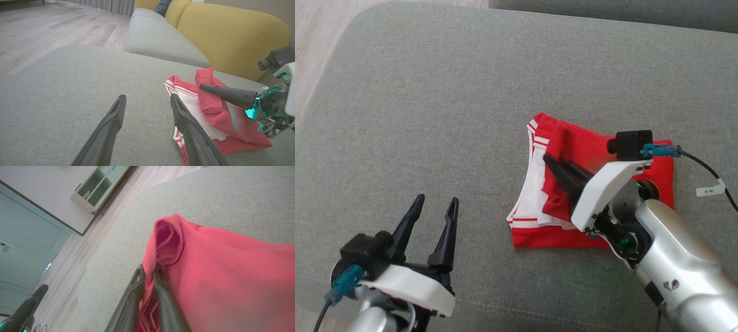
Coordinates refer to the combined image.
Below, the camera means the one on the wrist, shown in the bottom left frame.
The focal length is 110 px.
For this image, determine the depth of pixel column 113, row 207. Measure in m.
approx. 2.12 metres
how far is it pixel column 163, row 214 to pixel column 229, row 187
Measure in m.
approx. 0.13 metres
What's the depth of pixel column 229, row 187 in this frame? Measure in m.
approx. 0.19 metres
